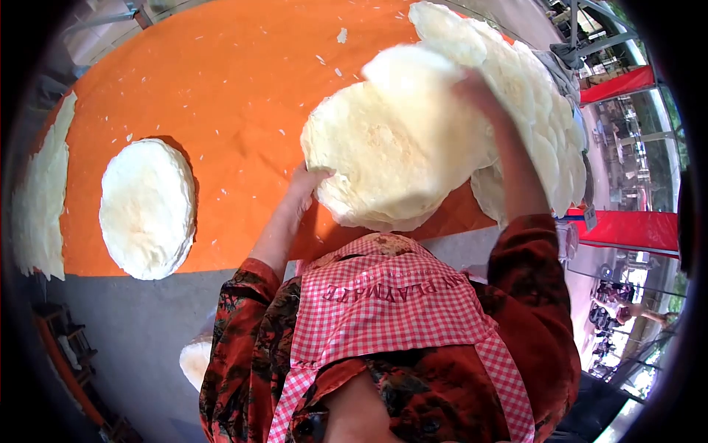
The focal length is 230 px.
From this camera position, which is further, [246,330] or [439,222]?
[439,222]

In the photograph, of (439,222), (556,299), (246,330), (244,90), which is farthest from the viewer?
(439,222)

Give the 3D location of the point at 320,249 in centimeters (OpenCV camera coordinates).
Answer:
(-7.2, 6.3, 54.5)

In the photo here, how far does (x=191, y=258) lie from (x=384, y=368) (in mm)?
537

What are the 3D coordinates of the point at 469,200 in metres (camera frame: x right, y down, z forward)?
(0.375, -0.070, 0.645)

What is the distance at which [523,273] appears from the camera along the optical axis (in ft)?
0.781

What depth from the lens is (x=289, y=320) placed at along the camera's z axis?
0.834 feet

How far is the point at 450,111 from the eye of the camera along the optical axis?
377 mm

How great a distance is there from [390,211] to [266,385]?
457 mm

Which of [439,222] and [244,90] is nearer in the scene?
[244,90]

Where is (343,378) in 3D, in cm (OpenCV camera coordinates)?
(-0.6, 12.8, 15.6)

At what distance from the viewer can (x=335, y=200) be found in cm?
53.0

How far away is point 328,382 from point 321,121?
52.6cm

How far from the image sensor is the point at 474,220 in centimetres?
65.9

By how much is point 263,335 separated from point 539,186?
1.526 ft

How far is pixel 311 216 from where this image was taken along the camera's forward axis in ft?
1.770

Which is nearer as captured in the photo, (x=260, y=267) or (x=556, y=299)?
(x=556, y=299)

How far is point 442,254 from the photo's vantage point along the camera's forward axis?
147.6cm

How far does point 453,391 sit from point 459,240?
62.19 inches

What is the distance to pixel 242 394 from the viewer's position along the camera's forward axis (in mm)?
166

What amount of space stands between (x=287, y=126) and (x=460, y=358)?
0.571m

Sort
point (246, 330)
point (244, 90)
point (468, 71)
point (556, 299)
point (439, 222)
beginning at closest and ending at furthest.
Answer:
point (556, 299) < point (246, 330) < point (468, 71) < point (244, 90) < point (439, 222)

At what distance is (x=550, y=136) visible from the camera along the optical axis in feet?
2.392
